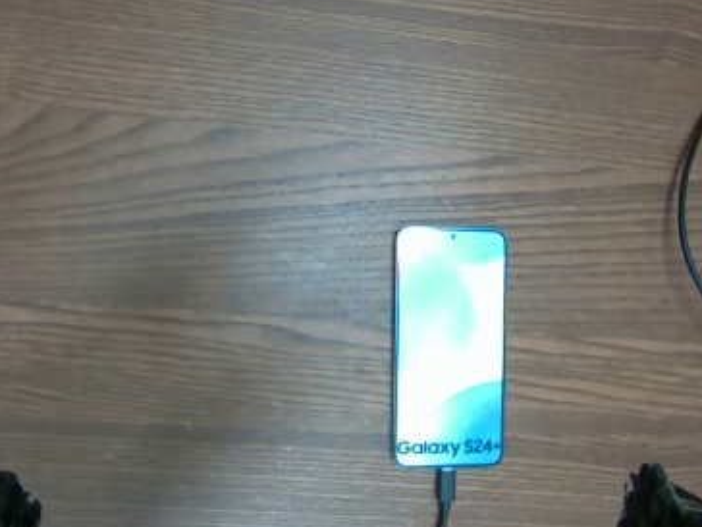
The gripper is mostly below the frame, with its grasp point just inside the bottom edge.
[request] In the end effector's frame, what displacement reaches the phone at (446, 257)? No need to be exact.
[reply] Right: 3 in; down: 4 in; forward: 12 in.
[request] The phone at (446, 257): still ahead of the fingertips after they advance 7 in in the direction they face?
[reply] Yes.
